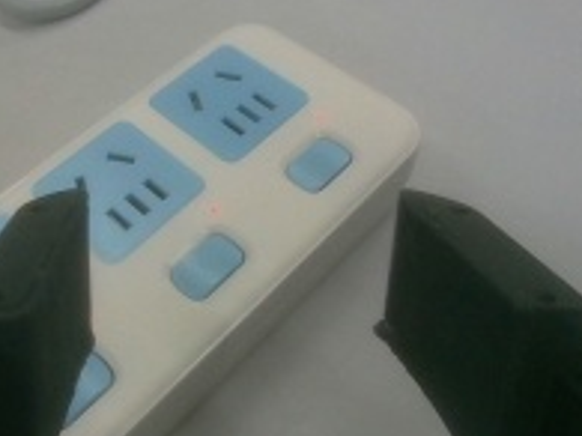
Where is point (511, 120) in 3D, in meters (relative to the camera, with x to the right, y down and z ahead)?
(0.071, -0.032, 0.227)

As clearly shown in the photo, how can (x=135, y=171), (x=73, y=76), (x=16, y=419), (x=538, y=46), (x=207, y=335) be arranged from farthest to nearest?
(x=538, y=46), (x=73, y=76), (x=135, y=171), (x=207, y=335), (x=16, y=419)

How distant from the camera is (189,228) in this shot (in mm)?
160

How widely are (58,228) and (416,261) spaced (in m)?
0.049

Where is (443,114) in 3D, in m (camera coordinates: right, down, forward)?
(0.049, -0.035, 0.226)

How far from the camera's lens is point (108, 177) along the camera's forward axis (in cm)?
16.5

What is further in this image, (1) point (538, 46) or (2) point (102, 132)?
(1) point (538, 46)

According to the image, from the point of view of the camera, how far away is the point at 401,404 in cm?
17.2

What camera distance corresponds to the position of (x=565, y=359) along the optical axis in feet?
0.248

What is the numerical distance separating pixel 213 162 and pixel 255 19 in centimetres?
9.5

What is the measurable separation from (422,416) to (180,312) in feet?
0.223

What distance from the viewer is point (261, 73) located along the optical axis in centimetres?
19.0

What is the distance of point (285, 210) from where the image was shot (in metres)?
0.165

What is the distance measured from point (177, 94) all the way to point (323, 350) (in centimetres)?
8.2

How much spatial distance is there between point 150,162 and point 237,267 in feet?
0.125

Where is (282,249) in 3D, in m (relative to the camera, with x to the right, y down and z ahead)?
(-0.003, 0.007, 0.160)

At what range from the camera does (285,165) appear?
0.567 ft

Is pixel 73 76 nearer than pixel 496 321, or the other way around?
pixel 496 321

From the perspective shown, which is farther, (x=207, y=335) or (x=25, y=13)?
(x=25, y=13)

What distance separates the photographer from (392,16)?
251mm

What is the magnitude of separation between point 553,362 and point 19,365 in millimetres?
58

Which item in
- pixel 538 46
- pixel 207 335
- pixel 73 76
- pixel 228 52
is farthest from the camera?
pixel 538 46

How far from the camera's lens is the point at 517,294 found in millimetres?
76
